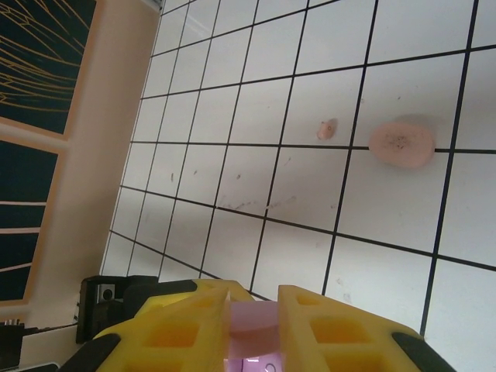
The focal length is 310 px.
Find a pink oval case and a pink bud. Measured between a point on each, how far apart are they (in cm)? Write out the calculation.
Pink oval case: at (401, 144), depth ≈ 29.1 cm
Pink bud: at (327, 129), depth ≈ 36.4 cm
Offset across the image ≈ 5.9 cm
Depth offset = 36.4 − 29.1 = 7.3 cm
Total distance = √(offset across the image² + depth offset²) = √(5.9² + 7.3²) = 9.4 cm
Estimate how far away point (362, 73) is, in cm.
35.9
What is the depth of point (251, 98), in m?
0.466
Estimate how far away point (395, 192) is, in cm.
31.2
